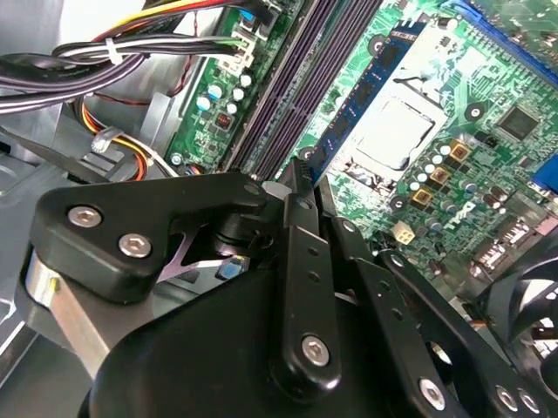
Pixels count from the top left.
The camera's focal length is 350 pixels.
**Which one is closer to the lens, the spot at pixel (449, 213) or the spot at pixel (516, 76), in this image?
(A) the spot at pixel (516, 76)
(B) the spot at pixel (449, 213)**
(A) the spot at pixel (516, 76)

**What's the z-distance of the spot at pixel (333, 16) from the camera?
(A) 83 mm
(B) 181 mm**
(B) 181 mm

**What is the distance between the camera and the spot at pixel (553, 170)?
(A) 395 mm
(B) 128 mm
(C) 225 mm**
(C) 225 mm

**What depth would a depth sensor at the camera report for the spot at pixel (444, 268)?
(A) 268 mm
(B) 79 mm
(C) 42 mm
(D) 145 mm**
(A) 268 mm

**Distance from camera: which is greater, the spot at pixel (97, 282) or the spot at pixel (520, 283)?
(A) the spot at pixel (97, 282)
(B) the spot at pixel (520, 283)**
(B) the spot at pixel (520, 283)

